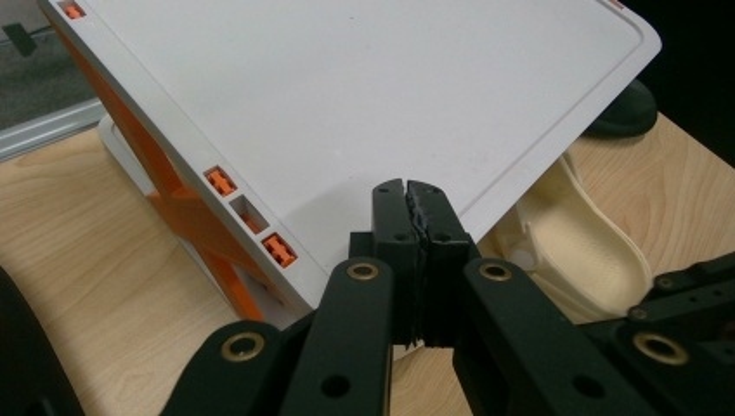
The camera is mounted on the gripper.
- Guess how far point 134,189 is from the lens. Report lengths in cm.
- ~28.0 cm
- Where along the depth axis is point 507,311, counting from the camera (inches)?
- ~2.4 in
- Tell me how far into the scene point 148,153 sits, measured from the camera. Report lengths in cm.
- ~15.8 cm
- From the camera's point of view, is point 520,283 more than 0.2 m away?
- No
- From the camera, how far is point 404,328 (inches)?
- ~3.2 in
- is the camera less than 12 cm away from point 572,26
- No
